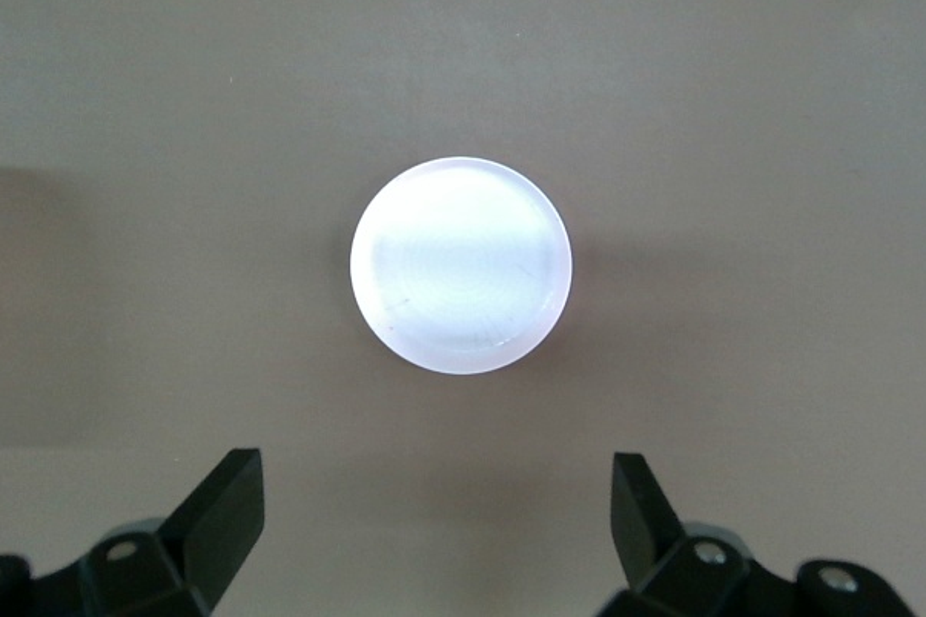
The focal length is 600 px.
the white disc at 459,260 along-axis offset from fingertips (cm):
35.1
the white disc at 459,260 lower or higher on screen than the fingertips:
higher
